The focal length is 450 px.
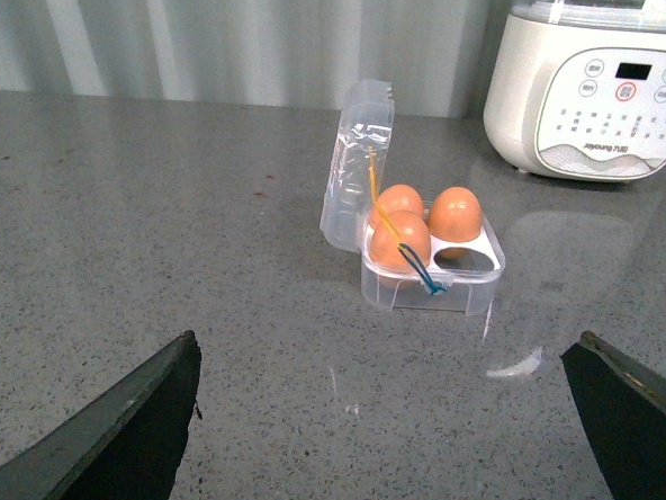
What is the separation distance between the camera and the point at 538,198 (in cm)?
48.8

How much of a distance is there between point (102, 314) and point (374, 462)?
0.671 feet

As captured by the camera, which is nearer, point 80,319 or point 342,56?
point 80,319

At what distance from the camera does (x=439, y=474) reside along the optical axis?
216 mm

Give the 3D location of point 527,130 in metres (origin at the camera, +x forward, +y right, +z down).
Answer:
(0.494, 0.216, -0.133)

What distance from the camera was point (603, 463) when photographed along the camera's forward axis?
87mm

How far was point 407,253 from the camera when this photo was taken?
298 mm

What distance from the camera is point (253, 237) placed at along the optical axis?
397mm

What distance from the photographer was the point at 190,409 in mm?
95

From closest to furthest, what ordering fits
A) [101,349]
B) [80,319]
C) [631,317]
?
[101,349] → [80,319] → [631,317]

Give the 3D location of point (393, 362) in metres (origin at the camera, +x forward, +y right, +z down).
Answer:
(0.277, 0.037, 0.069)

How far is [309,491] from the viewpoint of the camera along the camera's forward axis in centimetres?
20.7

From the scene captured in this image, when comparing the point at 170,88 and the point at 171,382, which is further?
the point at 170,88

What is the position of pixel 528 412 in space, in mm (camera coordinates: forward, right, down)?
(248, 110, 91)

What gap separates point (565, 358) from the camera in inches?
4.01

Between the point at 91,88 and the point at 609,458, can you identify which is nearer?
the point at 609,458

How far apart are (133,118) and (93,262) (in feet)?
1.321

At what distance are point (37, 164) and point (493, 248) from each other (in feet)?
1.647

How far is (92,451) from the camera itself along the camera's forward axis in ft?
0.212

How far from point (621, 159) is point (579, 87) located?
0.096 m

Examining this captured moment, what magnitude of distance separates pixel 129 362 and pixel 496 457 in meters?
0.213

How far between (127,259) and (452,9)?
0.589 metres

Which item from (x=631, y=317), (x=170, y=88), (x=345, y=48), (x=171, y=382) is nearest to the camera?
(x=171, y=382)
